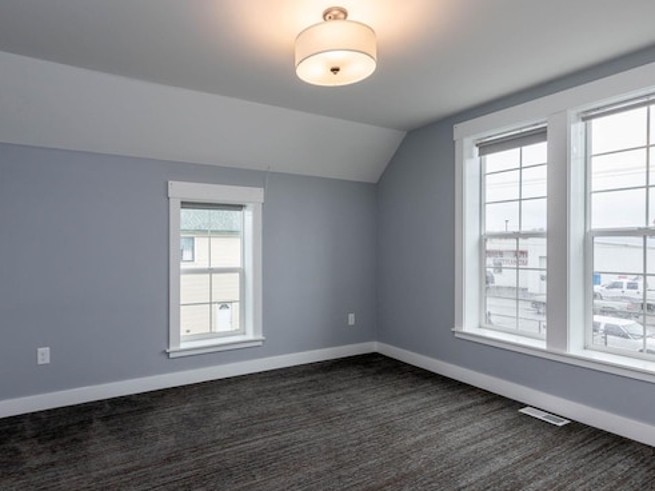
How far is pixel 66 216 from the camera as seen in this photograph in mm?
3073

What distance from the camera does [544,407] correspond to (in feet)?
10.4

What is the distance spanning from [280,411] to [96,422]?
1322 millimetres

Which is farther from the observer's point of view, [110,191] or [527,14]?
[110,191]

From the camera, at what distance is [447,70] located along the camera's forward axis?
2.89 m

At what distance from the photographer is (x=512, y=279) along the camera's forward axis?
3.61m

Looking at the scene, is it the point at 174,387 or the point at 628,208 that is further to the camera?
the point at 174,387

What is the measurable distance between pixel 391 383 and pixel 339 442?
48.5 inches

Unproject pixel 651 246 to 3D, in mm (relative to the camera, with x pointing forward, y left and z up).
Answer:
(2796, -2097, -8)

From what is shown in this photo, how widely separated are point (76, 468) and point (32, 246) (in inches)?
66.4

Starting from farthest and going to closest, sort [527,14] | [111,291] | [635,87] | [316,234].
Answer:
[316,234] > [111,291] > [635,87] > [527,14]

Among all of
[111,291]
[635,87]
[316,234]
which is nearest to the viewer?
[635,87]

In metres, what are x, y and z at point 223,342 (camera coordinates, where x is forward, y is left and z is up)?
(3.79, 1.00, -0.92)

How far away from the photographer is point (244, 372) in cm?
391

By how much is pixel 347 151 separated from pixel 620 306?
264cm

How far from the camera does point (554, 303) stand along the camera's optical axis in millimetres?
3151

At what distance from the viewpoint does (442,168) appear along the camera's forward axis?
13.1 ft

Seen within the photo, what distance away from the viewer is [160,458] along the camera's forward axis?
2.33m

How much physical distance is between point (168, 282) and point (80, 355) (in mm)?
892

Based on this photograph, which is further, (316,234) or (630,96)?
(316,234)

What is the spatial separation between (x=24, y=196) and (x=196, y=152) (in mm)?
1369

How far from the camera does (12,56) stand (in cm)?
246

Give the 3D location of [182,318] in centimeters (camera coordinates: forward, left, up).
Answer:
(374, 138, -69)
